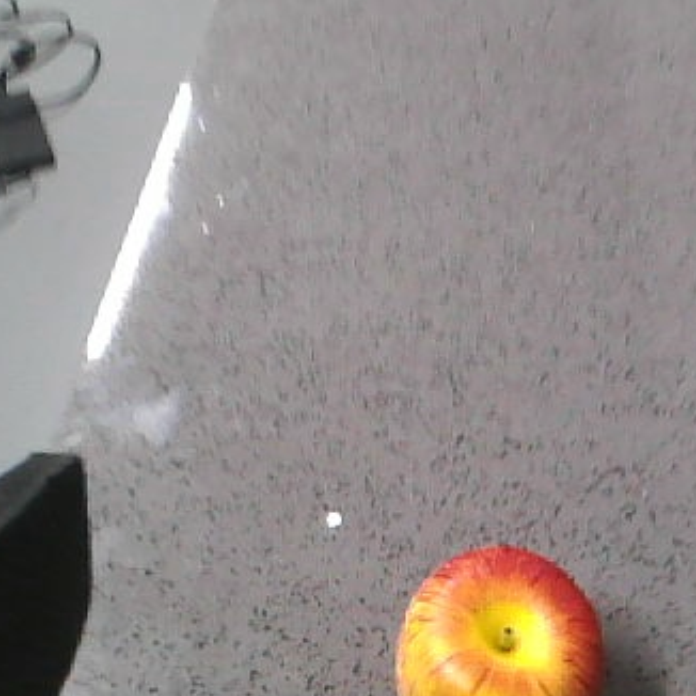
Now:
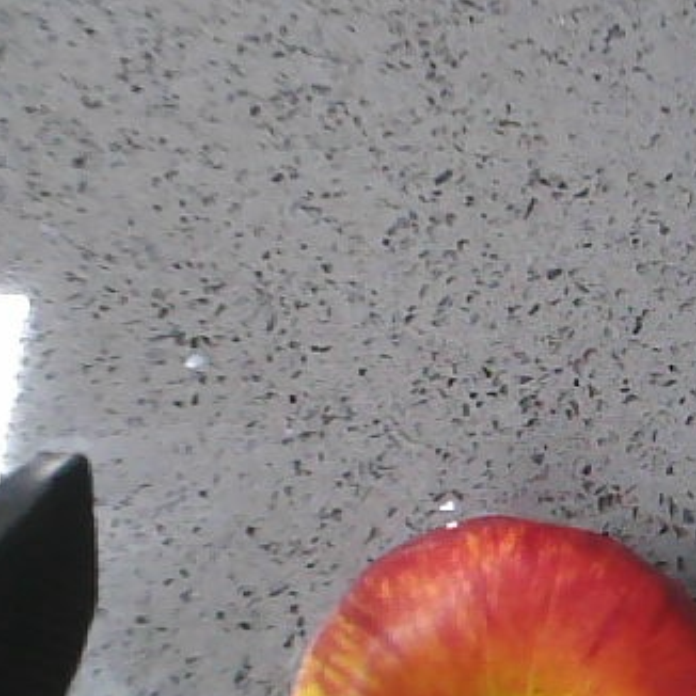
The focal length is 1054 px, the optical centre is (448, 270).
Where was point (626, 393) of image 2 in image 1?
[552, 543]
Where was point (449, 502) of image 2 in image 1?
hidden
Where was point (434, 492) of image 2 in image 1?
hidden
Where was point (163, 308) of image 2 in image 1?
[320, 494]
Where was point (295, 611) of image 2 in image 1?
[385, 639]
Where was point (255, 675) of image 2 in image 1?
[364, 668]
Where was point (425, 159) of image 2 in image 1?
[454, 431]
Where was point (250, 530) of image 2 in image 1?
[363, 600]
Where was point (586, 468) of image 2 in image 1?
hidden
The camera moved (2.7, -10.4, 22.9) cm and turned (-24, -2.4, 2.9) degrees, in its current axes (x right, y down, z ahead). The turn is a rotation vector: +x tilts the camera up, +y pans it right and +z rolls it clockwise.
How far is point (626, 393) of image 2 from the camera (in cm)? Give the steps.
Match in image 1: (552, 543)
Lens distortion: small
Corrected for the turn = (552, 543) rotated by (24, 2.4, -2.9) degrees = (597, 88)
Shift in y = 88 - 393 = -305 px
Pixels from centre = 88 - 270 = -182 px
Depth = (focal length * move down - pixels from centre * move ahead) / shift = (1054 * (-10.4) - (-182) * 22.9) / (-305) = (-10961.6 - (-4167.8)) / (-305) = -6793.8 / (-305) = 22.3 cm
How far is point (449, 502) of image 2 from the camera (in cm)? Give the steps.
Match in image 1: hidden, so can't triangulate
Depth by eye ≈ 21.5 cm
